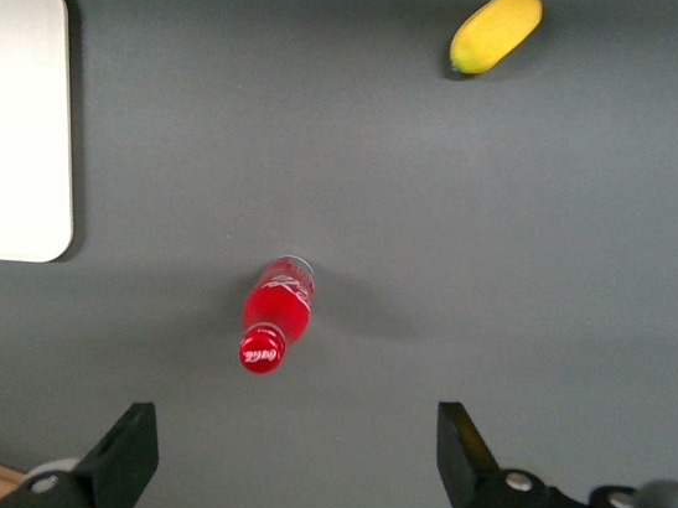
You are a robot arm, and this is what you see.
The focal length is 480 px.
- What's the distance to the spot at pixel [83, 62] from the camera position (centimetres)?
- ~43.2 centimetres
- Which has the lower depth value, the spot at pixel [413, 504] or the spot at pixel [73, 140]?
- the spot at pixel [73, 140]
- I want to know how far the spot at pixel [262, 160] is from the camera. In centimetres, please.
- ~45.4 centimetres
